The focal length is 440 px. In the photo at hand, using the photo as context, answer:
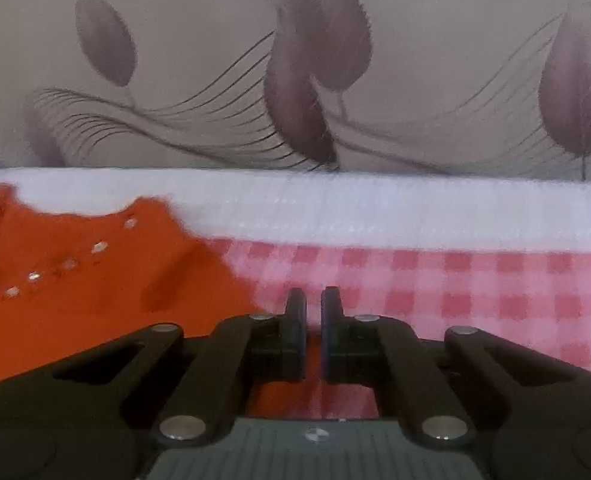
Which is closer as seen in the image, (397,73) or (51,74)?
(397,73)

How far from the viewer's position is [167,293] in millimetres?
210

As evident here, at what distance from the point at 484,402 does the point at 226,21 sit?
246mm

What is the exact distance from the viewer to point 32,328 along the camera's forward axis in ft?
0.71

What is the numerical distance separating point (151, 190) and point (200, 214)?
0.06 m

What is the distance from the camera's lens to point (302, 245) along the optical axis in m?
0.23

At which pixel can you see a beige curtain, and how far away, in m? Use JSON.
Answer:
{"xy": [321, 32], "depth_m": 0.211}

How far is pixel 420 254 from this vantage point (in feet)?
0.70

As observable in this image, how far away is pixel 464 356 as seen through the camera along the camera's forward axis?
0.260ft

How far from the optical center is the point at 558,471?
44 millimetres

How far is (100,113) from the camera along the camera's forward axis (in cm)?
32.2

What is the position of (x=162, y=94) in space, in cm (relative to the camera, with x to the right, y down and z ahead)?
(-9.6, -10.2, 29.2)

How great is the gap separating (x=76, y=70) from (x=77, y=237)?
0.445 feet

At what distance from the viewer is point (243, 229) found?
253 millimetres

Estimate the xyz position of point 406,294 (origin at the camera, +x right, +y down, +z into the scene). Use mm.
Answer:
(50, 26, 196)

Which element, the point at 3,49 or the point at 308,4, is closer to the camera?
the point at 308,4

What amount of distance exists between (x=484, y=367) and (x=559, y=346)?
0.11 m

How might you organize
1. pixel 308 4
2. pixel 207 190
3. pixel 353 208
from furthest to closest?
pixel 207 190, pixel 353 208, pixel 308 4
